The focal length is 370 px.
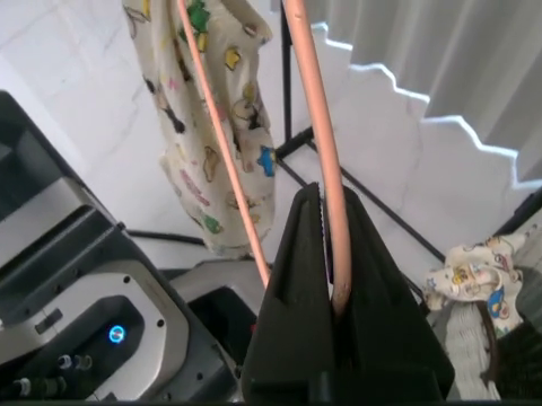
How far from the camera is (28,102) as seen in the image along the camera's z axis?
1506mm

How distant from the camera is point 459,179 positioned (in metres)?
1.27

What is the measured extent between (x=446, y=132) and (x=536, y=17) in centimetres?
48.2

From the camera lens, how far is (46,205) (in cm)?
41.5

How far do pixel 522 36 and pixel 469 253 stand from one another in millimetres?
798

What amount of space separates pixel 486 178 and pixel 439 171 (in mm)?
166

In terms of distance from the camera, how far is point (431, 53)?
1.31m

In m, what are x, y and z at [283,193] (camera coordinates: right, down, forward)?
(0.047, -0.034, 1.277)

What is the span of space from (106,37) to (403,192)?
1.49 metres

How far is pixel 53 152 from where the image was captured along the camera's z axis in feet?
1.53

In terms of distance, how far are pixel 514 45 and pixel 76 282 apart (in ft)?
4.28

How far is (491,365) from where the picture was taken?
538 millimetres

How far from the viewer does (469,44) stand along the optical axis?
3.803ft

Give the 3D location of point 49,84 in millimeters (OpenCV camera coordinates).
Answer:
(-926, -499, 1561)

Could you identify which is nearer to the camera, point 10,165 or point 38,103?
point 10,165

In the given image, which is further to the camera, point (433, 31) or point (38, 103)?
point (38, 103)

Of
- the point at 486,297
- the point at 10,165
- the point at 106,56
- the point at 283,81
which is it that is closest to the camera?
the point at 10,165

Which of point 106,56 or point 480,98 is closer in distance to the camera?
point 480,98

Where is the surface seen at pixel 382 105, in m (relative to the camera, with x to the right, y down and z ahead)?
(0.457, -0.401, 1.466)

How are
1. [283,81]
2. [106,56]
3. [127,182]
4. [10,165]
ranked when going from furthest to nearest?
[106,56] → [127,182] → [283,81] → [10,165]

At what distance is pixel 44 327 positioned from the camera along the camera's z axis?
365mm

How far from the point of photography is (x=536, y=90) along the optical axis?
107.8 cm

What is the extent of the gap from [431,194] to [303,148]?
495 millimetres
